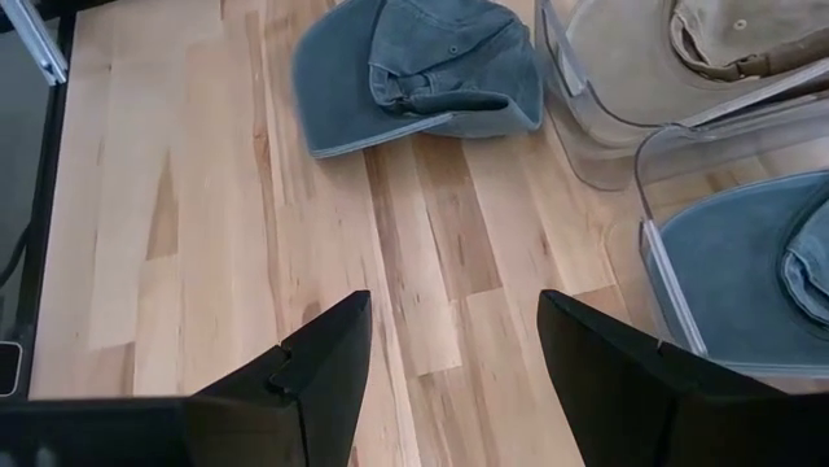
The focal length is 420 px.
> Suppose the beige hat located at <652, 91> is slid to the right in the camera's view while the gripper stays still. Relative to the gripper, is the beige hat located at <652, 91> moving toward it or away from it? Format: JSON
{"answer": "away from it"}
> If the column index for the beige hat located at <652, 91> were accidentally copied from the stitched brim located at <346, 125>, would it be too small or too large, with columns numbered left to right? Format: JSON
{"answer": "too small"}
